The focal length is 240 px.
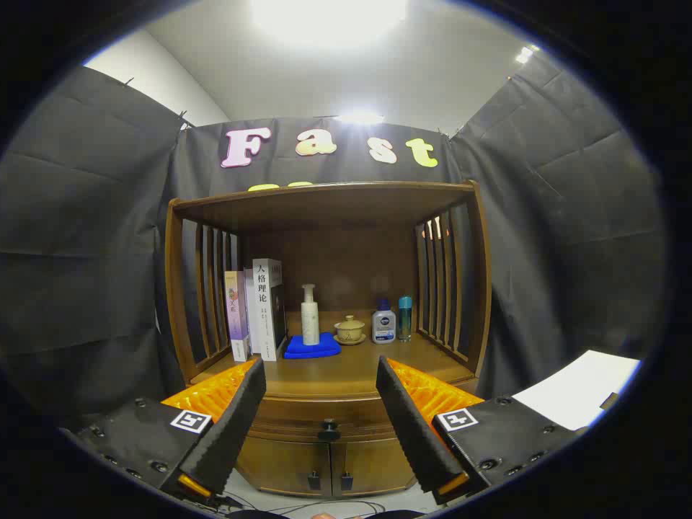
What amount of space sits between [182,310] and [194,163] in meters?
1.191

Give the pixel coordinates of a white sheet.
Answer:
(578, 389)

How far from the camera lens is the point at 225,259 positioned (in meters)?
0.559

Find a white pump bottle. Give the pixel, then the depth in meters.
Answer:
[310,315], 0.561 meters

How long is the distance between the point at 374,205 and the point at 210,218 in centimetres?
34.1

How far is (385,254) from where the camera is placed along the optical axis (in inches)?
27.00

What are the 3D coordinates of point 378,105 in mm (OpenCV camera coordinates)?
(466, -2267, 2399)

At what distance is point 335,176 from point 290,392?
3.948ft

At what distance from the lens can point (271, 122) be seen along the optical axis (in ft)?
4.070

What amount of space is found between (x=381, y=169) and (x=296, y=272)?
0.992 metres

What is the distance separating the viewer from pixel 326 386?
352 millimetres

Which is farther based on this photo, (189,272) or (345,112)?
(345,112)

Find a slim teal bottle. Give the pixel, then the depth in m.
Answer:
(405, 318), 0.581 m

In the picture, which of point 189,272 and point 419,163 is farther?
point 419,163

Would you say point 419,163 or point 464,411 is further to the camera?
point 419,163

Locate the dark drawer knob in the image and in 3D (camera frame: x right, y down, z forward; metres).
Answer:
(329, 429), at (-0.018, 0.300, 0.271)

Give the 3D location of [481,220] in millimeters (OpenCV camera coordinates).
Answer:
(226, -76, 344)

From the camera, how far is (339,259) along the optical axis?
26.82 inches

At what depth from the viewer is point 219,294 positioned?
487 mm

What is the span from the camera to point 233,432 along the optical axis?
0.205 feet

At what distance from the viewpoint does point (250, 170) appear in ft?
3.771

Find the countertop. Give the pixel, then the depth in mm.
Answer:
(347,372), 412 mm

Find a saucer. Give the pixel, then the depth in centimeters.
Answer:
(350, 343), 56.4 centimeters
